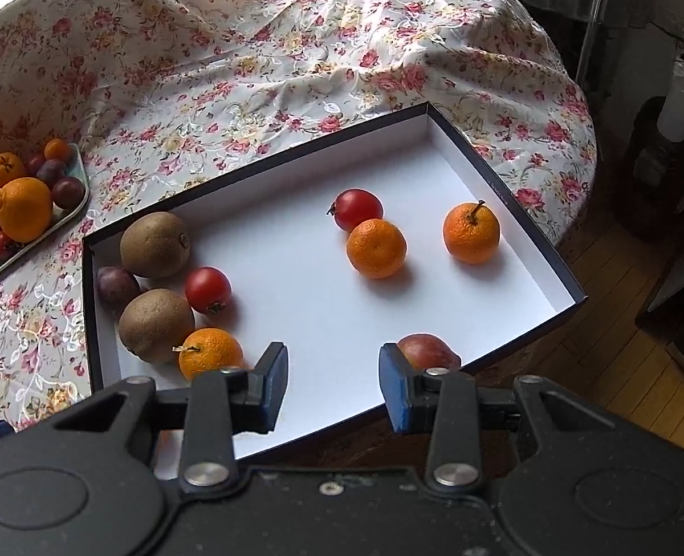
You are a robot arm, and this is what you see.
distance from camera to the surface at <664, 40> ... 519 millimeters
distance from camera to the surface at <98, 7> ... 390 millimeters
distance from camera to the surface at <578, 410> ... 74 millimeters
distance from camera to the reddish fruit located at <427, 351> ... 249 millimeters
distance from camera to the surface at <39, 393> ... 286 millimeters
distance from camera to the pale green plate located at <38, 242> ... 370 millimeters
